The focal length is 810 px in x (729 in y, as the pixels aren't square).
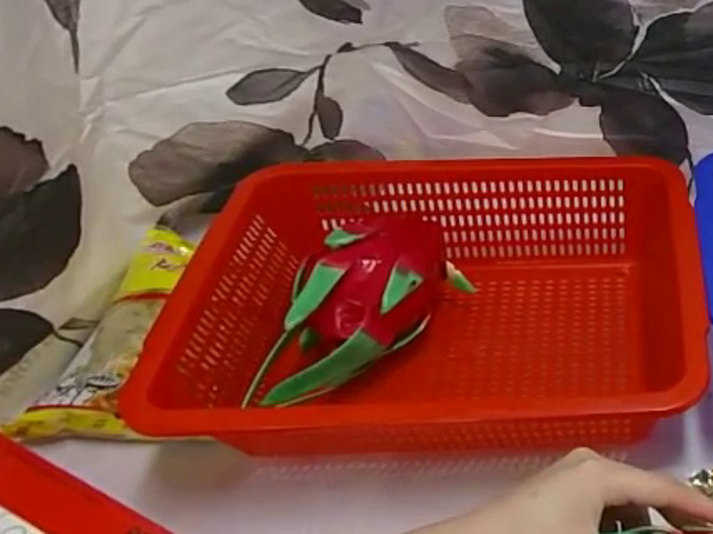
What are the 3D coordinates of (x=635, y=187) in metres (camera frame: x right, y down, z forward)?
(0.214, -0.070, 0.629)

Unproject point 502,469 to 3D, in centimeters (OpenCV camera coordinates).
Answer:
(9.6, 15.3, 56.6)

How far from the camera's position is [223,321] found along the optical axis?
644 mm

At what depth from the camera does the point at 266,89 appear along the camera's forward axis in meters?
0.739

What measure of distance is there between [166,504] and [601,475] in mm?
343

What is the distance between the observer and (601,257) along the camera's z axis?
2.242 feet

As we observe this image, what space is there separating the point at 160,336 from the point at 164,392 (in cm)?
4.4

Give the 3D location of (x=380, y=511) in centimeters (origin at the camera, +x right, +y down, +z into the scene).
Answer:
(1.8, 18.0, 58.4)

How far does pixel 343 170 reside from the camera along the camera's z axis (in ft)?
2.393

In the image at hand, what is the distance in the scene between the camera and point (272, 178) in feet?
2.287

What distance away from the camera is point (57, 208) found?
0.691m

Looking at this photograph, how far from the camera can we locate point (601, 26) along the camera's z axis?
24.08 inches

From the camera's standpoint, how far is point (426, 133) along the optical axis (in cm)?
75.6

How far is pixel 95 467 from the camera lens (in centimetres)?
67.4
